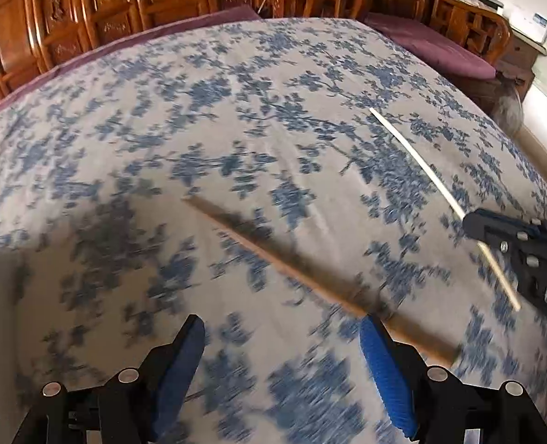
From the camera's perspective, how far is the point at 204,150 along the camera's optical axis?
22.8 centimetres

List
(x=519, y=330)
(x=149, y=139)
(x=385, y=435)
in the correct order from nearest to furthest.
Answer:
(x=385, y=435) → (x=519, y=330) → (x=149, y=139)

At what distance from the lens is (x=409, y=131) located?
251 mm

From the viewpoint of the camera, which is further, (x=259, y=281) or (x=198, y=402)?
(x=259, y=281)

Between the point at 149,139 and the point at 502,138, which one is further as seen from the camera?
the point at 502,138

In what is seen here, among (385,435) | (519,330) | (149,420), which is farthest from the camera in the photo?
(519,330)

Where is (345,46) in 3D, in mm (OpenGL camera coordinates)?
(111, 283, -382)

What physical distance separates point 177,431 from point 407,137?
0.293 meters

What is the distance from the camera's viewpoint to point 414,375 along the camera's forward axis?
7.1cm

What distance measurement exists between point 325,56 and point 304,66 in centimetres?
5.5

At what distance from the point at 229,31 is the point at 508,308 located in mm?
543

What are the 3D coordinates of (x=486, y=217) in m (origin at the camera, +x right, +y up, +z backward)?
(0.133, 0.006, -0.142)

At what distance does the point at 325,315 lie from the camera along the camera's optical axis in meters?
0.151

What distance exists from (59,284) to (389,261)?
8.99 inches

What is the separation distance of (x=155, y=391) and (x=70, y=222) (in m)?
0.185

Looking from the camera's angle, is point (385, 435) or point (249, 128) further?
point (249, 128)

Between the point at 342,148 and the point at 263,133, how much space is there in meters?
0.068

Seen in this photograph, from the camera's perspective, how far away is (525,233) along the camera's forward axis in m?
0.114

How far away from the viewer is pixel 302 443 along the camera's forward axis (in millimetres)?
111

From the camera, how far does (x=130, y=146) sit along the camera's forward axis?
23.6 centimetres

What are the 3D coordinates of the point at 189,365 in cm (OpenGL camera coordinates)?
(-3.1, -5.1, -9.1)

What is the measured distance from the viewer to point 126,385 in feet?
0.217

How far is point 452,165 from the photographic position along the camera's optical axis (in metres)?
0.226
